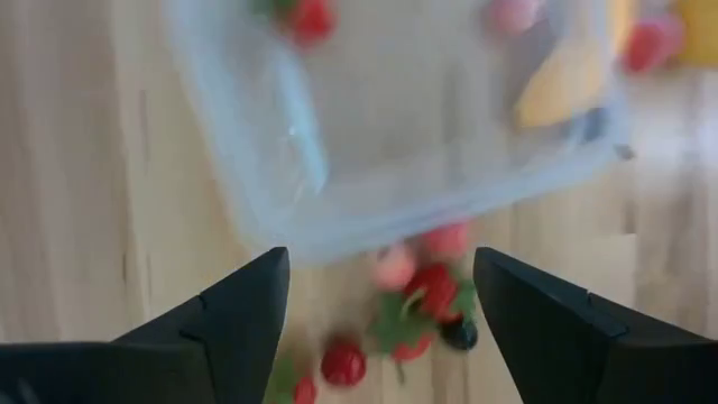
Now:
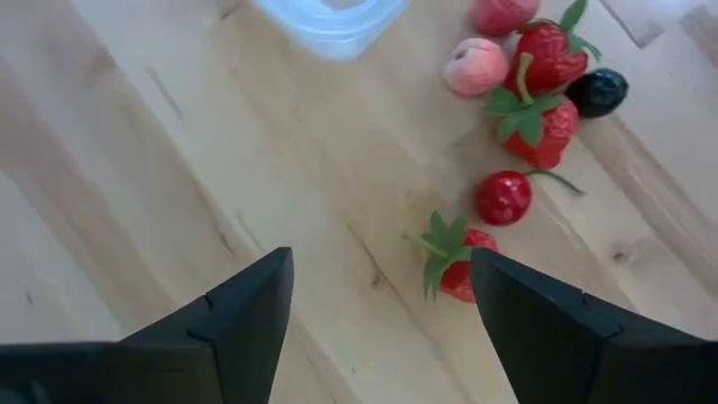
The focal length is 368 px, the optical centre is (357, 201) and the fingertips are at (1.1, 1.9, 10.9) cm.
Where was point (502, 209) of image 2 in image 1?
[338, 372]
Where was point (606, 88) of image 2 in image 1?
[464, 337]
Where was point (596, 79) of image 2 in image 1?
[461, 329]
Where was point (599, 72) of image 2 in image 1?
[465, 325]
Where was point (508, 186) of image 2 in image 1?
[351, 360]
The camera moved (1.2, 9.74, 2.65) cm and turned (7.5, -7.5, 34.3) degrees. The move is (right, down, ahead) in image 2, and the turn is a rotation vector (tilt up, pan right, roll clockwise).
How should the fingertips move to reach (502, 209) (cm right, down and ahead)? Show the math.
Match in image 1: (338, 372)
Lens distortion: small
Corrected for the turn = (338, 372) rotated by (-7.5, 7.5, -34.3) degrees = (508, 400)
Disparity in y = 400 − 209 = 191 px
Pixels from centre = 400 − 201 = 199 px
Depth = (focal length × move down − pixels from centre × move ahead) ÷ disparity = (368 × 9.74 − 199 × 2.65) ÷ 191 = (3584.32 − 527.35) ÷ 191 = 3056.97 ÷ 191 = 16.0 cm
Right of the camera = (x − centre x) × depth ÷ focal length = (502 − 357) × 16.0 ÷ 368 = 6.3 cm
Down from the camera = (y − centre y) × depth ÷ focal length = (209 − 201) × 16.0 ÷ 368 = 0.3 cm
Offset = (right, down, depth) − fingertips = (6.3, 0.3, 16.0) − (1.1, 1.9, 10.9) = (5.2, -1.6, 5.1) cm
If I closed now, would that point be between the fingertips? no
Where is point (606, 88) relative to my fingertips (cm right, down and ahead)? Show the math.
Match in image 1: (464, 337)
Lens distortion: small
Corrected for the turn = (464, 337) rotated by (-7.5, 7.5, -34.3) degrees = (603, 292)
Disparity in y = 292 − 88 = 204 px
Pixels from centre = 292 − 201 = 91 px
Depth = (focal length × move down − pixels from centre × move ahead) ÷ disparity = (368 × 9.74 − 91 × 2.65) ÷ 204 = (3584.32 − 241.15) ÷ 204 = 3343.17 ÷ 204 = 16.4 cm
Right of the camera ≈ 11.3 cm
Down from the camera ≈ -5.1 cm
Offset = (right, down, depth) − fingertips = (11.3, -5.1, 16.4) − (1.1, 1.9, 10.9) = (10.2, -7.0, 5.5) cm
If I closed now, would that point be between the fingertips? no
